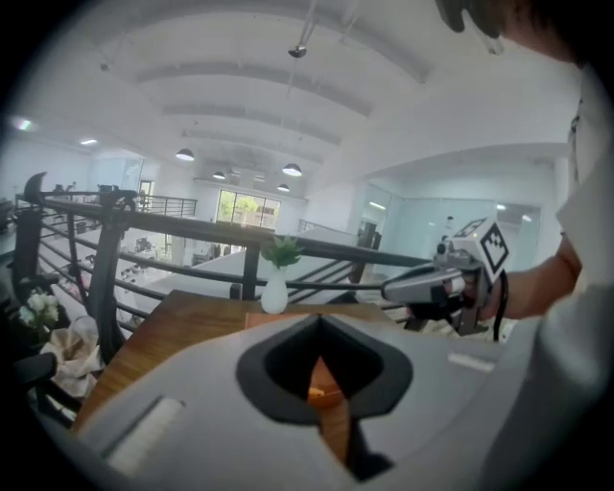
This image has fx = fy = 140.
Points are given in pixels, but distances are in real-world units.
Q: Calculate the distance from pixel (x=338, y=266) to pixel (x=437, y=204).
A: Approx. 3.00 m
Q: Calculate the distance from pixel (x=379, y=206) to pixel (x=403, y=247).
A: Approx. 1.34 m
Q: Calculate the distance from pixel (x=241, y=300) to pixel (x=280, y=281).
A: Approx. 0.20 m
